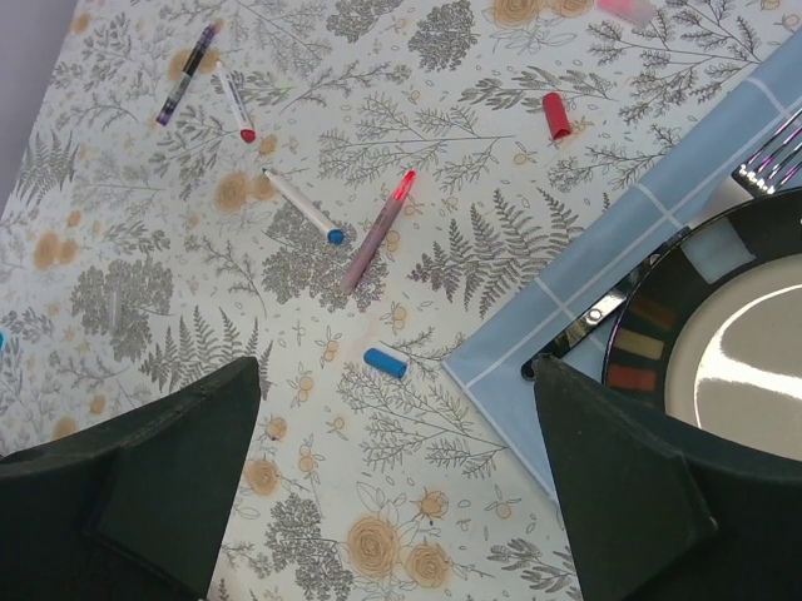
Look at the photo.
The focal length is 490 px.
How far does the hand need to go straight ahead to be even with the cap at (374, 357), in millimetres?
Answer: About 120 mm along the axis.
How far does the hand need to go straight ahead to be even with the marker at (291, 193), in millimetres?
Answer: 256 mm forward.
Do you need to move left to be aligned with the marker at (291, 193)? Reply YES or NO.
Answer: YES.
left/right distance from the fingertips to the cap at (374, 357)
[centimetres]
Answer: 1.9 cm to the left to line up with the cap at (374, 357).
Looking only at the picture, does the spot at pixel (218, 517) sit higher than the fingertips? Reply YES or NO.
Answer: NO.
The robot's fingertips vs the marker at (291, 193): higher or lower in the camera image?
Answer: In the camera image, the robot's fingertips appear lower than the marker at (291, 193).
